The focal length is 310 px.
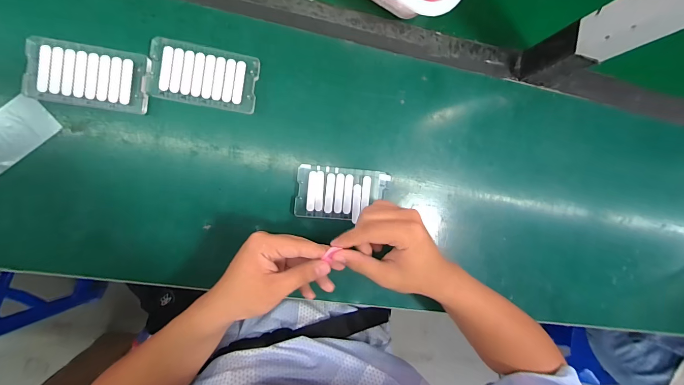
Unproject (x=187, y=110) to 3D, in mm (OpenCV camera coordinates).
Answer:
(-186, -98, 376)

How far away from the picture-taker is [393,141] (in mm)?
429

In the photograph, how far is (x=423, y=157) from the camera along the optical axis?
43.9 cm

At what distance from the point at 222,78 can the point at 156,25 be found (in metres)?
0.10

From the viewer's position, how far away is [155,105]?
374 mm

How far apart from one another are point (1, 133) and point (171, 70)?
0.20 m

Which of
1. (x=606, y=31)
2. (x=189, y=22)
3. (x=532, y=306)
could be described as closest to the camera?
(x=606, y=31)

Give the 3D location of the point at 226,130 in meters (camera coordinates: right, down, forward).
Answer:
(-0.145, -0.077, 0.391)

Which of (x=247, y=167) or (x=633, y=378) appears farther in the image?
(x=633, y=378)

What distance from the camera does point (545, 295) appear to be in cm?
48.8

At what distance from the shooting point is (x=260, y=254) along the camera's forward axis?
0.32 m

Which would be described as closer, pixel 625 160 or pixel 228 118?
pixel 228 118

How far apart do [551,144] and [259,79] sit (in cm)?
43.2

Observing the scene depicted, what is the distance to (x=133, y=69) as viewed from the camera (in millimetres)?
362

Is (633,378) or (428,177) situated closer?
(428,177)

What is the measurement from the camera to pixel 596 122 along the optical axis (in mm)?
485

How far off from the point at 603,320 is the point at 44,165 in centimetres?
81.2

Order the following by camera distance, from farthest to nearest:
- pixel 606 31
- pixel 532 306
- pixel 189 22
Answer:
1. pixel 532 306
2. pixel 189 22
3. pixel 606 31

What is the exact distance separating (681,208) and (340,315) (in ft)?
1.99

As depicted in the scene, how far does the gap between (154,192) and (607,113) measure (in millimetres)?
667

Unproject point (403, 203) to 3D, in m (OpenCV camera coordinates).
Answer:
(0.086, 0.016, 0.433)

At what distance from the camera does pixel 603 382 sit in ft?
2.89

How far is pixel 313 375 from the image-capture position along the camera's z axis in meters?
0.39
